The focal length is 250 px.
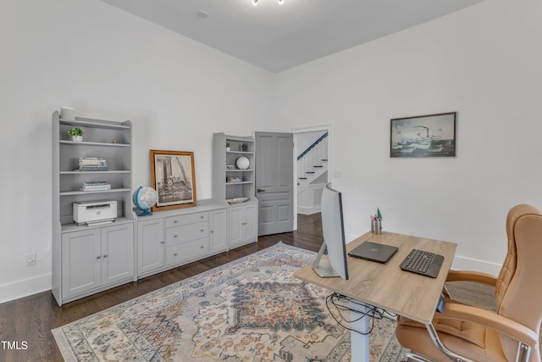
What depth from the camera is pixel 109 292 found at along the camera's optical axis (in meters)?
2.81

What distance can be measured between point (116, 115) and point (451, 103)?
4.62 metres

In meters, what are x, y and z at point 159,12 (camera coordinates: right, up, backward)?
(-1.53, 2.32, -3.42)

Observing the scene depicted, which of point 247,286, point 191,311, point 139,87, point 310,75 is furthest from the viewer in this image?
point 310,75

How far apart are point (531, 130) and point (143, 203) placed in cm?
492

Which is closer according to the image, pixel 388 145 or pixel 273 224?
pixel 388 145

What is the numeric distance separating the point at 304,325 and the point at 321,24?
13.0 ft

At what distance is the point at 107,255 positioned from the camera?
9.32 feet

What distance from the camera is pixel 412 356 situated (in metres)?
1.61

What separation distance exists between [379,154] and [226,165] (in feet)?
8.82

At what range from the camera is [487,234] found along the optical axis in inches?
129

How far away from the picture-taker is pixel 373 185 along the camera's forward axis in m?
4.27

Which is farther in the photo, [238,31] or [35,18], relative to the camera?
[238,31]

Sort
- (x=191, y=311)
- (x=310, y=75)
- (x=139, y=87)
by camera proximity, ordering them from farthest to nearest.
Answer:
(x=310, y=75) → (x=139, y=87) → (x=191, y=311)

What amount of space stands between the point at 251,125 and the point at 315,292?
360 centimetres

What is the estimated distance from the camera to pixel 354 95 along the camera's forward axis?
14.6 feet

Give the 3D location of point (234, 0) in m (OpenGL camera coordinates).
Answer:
(-0.47, 2.32, -3.20)

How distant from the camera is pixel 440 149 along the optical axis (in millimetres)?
3572

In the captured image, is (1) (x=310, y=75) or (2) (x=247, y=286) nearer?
(2) (x=247, y=286)

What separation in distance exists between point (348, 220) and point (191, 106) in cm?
343

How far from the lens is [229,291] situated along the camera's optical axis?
282 cm

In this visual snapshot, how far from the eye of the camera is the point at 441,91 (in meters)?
3.56

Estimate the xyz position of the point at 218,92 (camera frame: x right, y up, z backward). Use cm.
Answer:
(-98, 163, -460)
